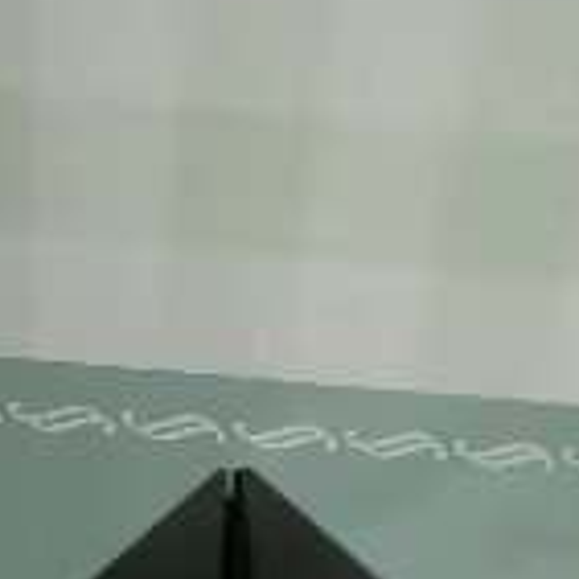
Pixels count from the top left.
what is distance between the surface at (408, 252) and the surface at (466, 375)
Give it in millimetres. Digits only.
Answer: 48
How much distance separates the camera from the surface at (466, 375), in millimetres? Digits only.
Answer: 316
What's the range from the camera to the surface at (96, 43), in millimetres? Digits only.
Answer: 272
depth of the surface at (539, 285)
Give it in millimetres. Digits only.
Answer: 308
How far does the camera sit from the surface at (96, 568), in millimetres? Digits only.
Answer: 325
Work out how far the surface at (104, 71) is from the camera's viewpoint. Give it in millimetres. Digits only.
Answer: 275
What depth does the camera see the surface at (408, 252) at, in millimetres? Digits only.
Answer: 301
